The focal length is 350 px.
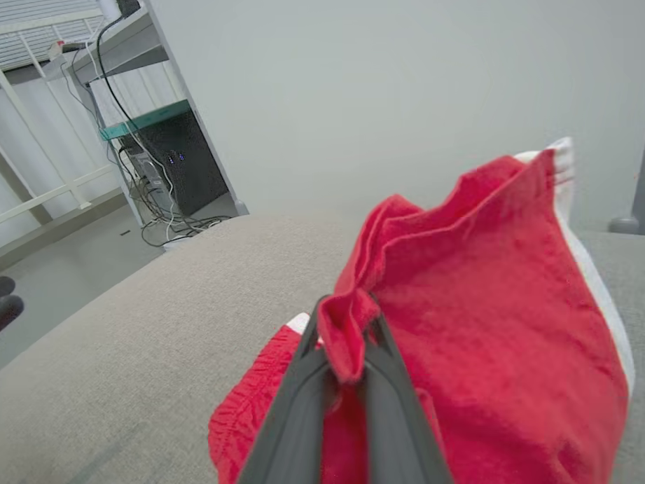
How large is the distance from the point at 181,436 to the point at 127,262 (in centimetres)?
165.7

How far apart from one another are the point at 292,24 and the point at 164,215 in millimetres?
1552

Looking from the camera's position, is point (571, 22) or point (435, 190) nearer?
point (571, 22)

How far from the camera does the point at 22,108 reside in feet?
7.367

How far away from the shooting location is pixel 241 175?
1047 millimetres

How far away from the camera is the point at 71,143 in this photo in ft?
8.288

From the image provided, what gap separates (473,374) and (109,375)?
1.079ft

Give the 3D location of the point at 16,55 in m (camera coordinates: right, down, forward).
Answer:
(-1.869, -1.138, 2.224)

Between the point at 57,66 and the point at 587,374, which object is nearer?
the point at 587,374

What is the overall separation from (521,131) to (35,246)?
280.5 centimetres

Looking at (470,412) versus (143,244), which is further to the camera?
(143,244)

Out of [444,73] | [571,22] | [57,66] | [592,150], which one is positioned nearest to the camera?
[571,22]

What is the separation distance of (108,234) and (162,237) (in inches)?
22.38

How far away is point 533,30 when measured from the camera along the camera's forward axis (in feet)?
1.574

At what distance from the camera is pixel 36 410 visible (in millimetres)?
312

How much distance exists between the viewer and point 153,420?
0.822 ft

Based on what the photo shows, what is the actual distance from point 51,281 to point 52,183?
1129mm

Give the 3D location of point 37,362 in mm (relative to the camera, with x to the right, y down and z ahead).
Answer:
(-321, 136, 387)

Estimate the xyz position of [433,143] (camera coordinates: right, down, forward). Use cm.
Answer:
(20.6, -18.2, 65.1)

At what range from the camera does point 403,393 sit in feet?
0.212

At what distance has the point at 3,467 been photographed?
0.269 metres

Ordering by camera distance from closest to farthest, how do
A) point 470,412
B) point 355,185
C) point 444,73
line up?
point 470,412 < point 444,73 < point 355,185

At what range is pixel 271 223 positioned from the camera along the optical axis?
22.01 inches
